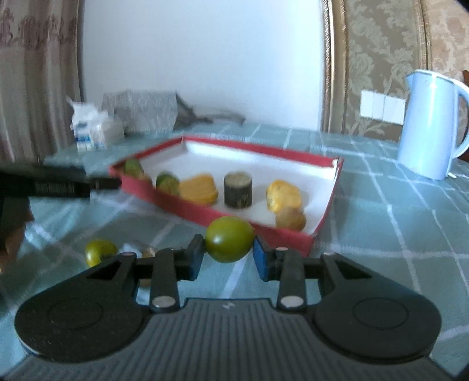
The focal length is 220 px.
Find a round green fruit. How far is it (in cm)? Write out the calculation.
Location: (229, 239)
Edges: (223, 263), (234, 216)
Span in the image = √((234 - 223)² + (263 - 216)²) = 48 px
Actual span ≈ 3.1 cm
Distance from the camera = focal length · actual span / span in the image = 220 · 3.1 / 48 = 14.2 cm
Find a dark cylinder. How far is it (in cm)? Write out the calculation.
Location: (238, 190)
Edges: (238, 171), (238, 209)
Span in the image = 209 - 171 = 38 px
Actual span ≈ 4.6 cm
Distance from the camera = focal length · actual span / span in the image = 220 · 4.6 / 38 = 26.6 cm
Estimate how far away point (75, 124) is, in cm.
51.4
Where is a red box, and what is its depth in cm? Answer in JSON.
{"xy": [187, 209], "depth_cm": 23.6}
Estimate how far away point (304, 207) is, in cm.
25.9
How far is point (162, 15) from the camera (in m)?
0.703
